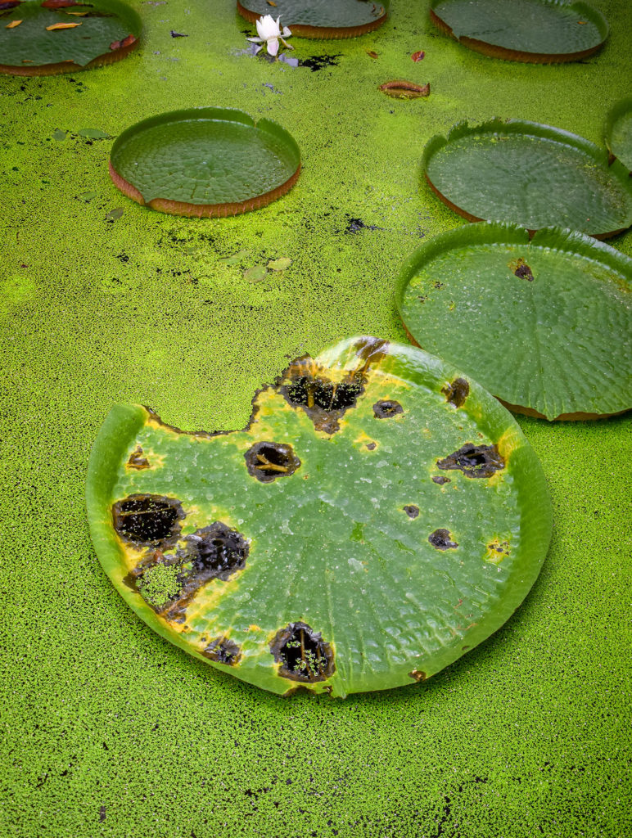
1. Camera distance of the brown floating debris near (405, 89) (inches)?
161.8 inches
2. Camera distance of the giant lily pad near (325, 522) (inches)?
86.8 inches
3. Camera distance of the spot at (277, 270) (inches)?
121.8 inches
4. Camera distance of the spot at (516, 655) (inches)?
84.6 inches
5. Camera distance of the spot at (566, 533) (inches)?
94.2 inches
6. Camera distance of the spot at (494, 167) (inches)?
136.9 inches
